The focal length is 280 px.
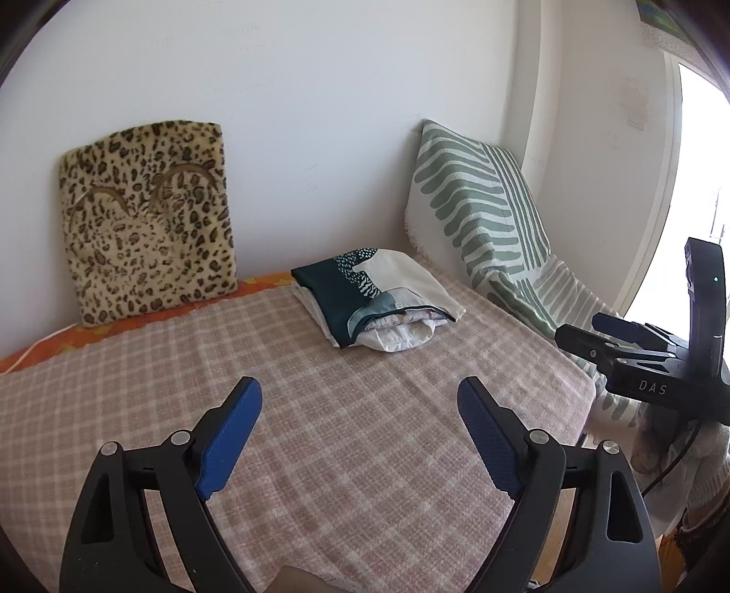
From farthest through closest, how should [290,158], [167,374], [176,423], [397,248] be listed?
1. [397,248]
2. [290,158]
3. [167,374]
4. [176,423]

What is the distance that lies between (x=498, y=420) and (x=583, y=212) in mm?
1461

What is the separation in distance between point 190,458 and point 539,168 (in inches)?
59.08

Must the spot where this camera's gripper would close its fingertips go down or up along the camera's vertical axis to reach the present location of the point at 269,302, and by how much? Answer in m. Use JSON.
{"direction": "up", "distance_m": 0.033}

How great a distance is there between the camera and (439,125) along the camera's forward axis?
0.71 m

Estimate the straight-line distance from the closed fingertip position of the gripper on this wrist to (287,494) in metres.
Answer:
0.20

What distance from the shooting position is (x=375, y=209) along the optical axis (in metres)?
0.78

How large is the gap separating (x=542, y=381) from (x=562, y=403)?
0.196ft

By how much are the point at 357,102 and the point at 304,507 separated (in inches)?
30.92

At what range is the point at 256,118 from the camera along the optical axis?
1.524ft

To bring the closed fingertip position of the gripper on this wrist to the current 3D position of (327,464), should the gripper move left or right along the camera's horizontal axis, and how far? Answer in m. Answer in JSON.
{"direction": "left", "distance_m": 0.036}

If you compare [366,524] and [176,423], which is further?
[176,423]

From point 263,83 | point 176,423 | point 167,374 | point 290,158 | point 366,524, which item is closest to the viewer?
point 366,524

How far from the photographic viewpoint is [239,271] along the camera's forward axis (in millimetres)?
627

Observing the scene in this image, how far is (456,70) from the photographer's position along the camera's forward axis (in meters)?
0.64

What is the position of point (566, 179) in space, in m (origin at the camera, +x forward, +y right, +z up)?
(1.003, 1.018, 0.607)

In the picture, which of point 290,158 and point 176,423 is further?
point 290,158

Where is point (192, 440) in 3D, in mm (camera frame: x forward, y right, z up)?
(65, -50, -42)

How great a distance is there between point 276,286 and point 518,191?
3.038ft

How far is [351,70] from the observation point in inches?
20.01

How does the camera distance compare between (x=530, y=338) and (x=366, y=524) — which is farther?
(x=530, y=338)

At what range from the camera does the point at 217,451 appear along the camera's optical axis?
0.219 ft

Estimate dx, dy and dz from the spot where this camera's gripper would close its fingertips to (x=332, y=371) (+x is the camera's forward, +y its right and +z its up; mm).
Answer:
(260, -40, -64)

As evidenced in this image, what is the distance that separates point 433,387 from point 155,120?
0.69 m

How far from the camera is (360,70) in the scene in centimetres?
51.7

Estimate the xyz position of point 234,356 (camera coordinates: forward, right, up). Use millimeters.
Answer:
(386, -190, -82)

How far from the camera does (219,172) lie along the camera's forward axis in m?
0.43
